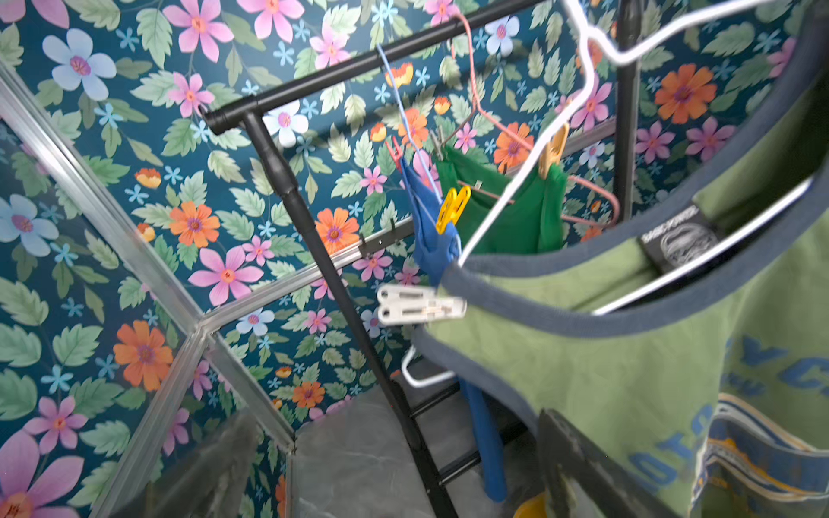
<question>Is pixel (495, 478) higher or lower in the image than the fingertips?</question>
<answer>Pixel (495, 478) is lower in the image.</answer>
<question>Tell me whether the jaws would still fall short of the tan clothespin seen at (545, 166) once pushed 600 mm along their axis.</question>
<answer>no</answer>
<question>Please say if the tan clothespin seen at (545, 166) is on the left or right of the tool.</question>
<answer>Right, that's it.</answer>
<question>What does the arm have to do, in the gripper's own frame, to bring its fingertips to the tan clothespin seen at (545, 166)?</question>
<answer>Move 164 mm to the right, 30 mm up and 275 mm forward.</answer>
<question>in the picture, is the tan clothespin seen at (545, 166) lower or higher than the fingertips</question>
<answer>In the picture, the tan clothespin seen at (545, 166) appears higher than the fingertips.</answer>
